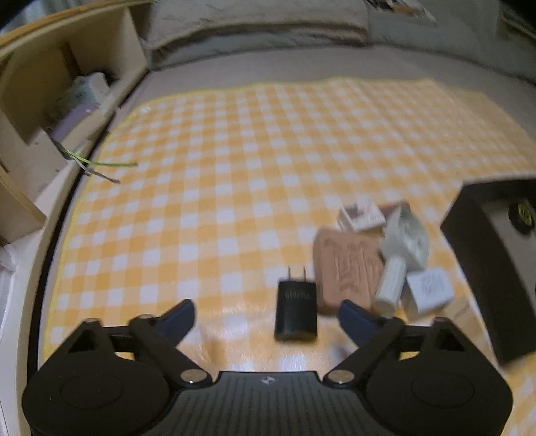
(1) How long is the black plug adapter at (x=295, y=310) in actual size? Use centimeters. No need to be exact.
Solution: 5 centimeters
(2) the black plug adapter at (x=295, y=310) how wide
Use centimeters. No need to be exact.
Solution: 3 centimeters
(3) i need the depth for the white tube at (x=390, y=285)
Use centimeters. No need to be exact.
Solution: 17 centimeters
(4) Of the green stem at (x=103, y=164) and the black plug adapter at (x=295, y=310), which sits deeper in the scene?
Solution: the green stem
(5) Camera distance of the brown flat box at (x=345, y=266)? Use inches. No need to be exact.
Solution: 8 inches
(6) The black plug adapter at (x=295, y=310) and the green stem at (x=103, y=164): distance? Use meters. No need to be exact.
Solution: 0.36 meters
